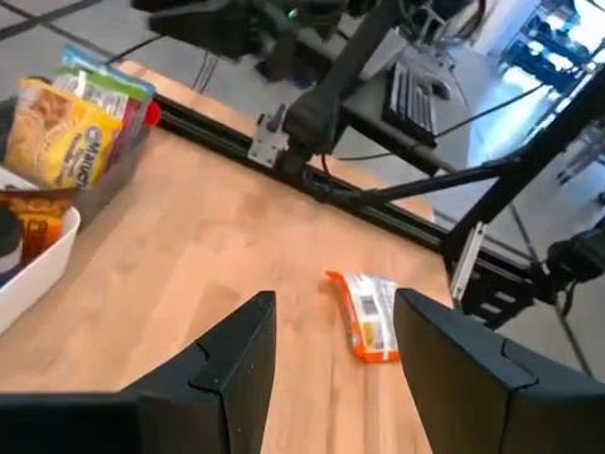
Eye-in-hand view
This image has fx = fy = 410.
How far back from the lens is pixel (503, 179)? about 719 mm
Tell me whether pixel (507, 233) is closer to the camera than pixel (517, 160). (yes/no) no
What's the distance from my viewpoint to pixel (30, 138)? about 471 mm
What depth does the camera see pixel (464, 162) at? about 1053 mm
which of pixel (224, 179) and pixel (536, 334) does the camera see from farther away pixel (536, 334)
how far is it pixel (503, 179) to pixel (517, 160) about 40 mm
Measure how far pixel (224, 179) and pixel (464, 162) are from each other. about 655 mm
